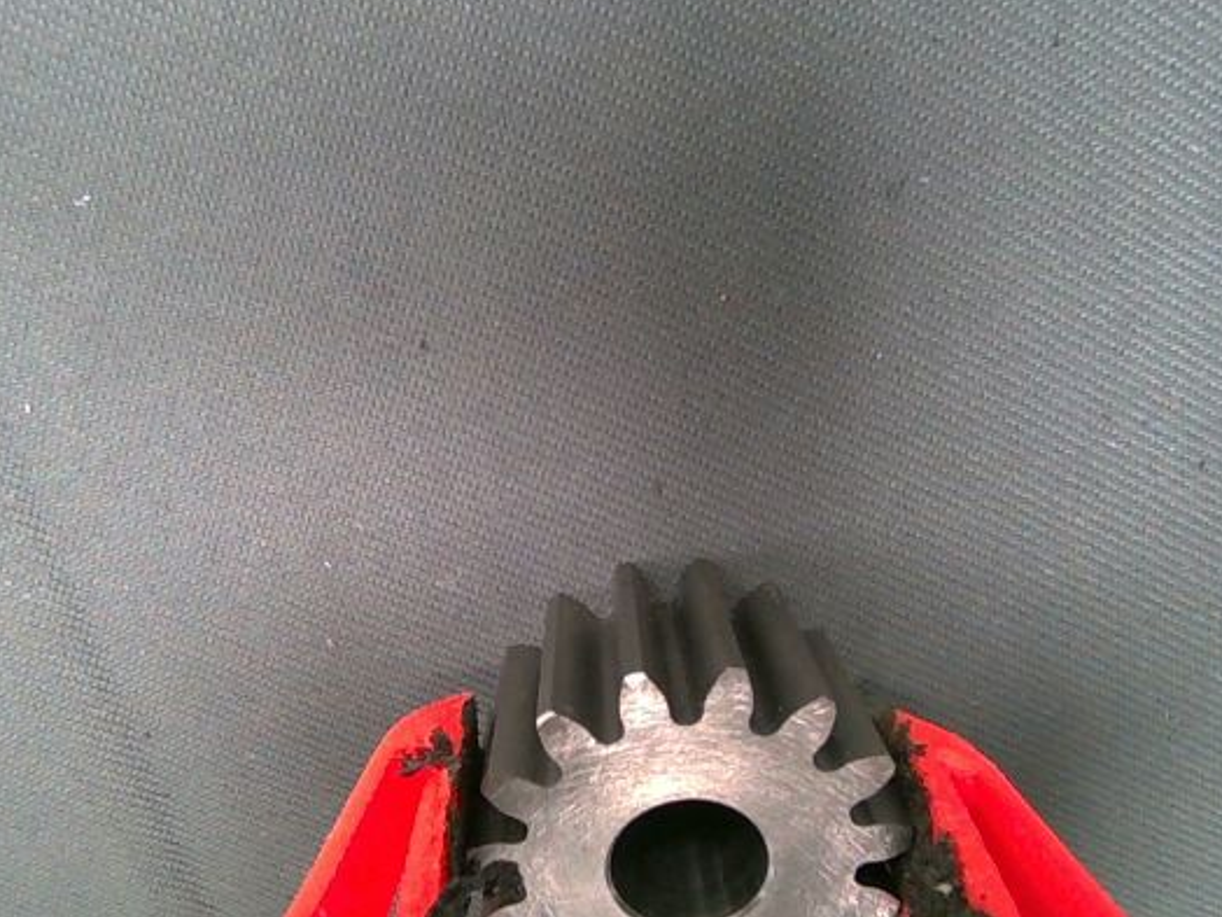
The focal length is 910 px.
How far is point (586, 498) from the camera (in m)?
0.100
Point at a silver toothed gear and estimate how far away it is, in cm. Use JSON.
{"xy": [691, 759], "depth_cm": 7.8}
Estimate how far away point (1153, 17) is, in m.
0.083
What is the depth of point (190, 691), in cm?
10.9
